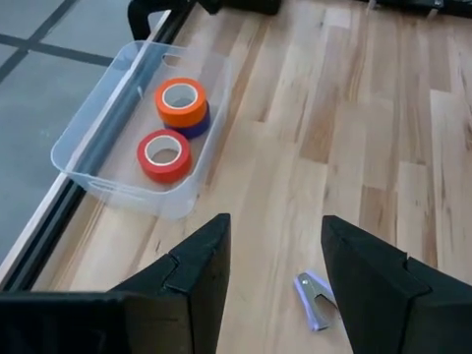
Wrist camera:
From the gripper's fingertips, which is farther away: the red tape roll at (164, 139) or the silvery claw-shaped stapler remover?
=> The red tape roll
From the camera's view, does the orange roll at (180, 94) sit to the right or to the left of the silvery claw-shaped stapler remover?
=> Left
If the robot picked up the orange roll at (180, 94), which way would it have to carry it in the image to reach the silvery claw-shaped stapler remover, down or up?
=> Down
